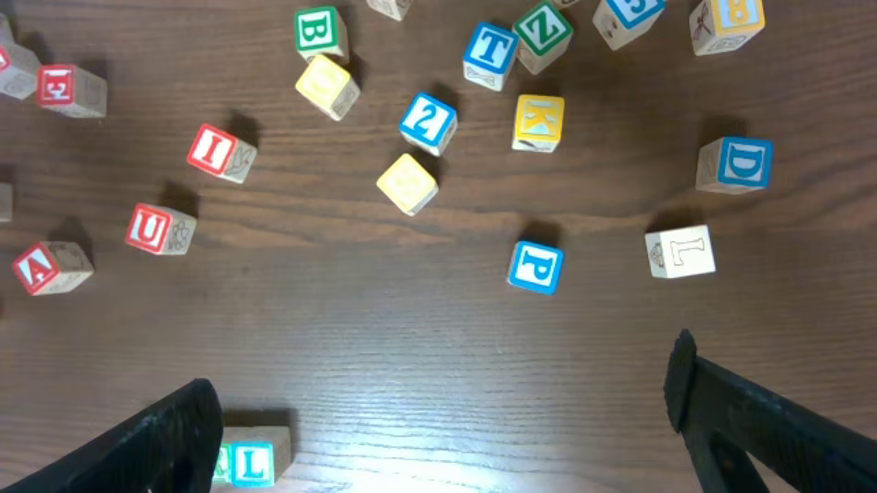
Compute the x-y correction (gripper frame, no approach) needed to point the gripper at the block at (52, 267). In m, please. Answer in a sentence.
To line the gripper up with the block at (52, 267) in its own frame, it should move 0.283 m to the left and 0.079 m down.
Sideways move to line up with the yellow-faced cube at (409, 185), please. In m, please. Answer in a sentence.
The side-to-side move that centers the gripper on the yellow-faced cube at (409, 185) is 0.018 m to the left.
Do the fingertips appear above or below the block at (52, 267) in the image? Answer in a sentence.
In the image, the fingertips are below the block at (52, 267).
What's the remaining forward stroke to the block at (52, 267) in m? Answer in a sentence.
The remaining forward travel before the fingers are even with the block at (52, 267) is 0.214 m.
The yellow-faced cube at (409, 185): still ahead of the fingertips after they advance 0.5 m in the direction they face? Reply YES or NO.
NO.
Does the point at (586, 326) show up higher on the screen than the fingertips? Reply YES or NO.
YES.
